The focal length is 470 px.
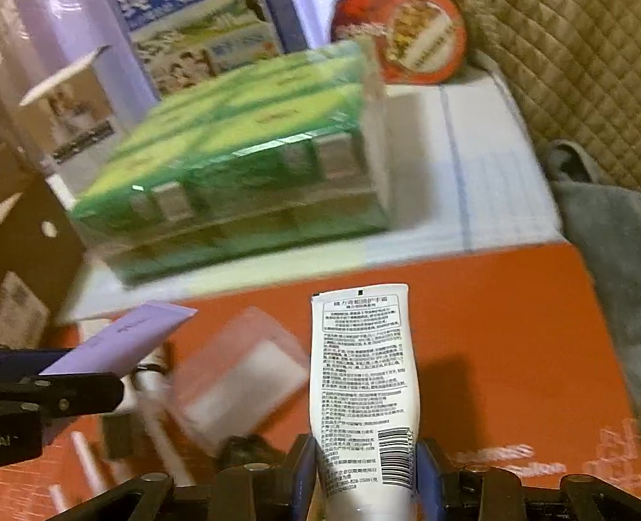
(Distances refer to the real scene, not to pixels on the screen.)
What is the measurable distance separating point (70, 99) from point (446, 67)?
508 mm

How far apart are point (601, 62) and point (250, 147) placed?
52.8cm

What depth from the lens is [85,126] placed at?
0.612 m

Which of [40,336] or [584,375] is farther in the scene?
[40,336]

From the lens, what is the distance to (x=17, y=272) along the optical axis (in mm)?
399

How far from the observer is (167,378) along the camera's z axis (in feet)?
1.019

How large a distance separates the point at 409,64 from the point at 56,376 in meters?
0.530

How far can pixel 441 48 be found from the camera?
515 mm

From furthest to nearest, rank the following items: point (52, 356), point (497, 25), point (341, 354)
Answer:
point (497, 25) → point (52, 356) → point (341, 354)

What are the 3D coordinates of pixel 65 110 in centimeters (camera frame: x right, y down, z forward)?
(-37.1, -23.0, 58.8)

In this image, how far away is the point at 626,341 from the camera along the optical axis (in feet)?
1.631

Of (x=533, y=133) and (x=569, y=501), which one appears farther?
(x=533, y=133)

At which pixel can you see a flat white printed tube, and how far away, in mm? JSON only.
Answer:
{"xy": [364, 379], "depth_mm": 161}

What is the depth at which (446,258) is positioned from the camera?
323mm

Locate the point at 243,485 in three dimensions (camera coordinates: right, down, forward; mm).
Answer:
(-16, 42, 82)

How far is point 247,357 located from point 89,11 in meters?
1.656

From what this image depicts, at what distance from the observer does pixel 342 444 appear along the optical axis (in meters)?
0.141

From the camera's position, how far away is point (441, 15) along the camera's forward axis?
0.494 meters
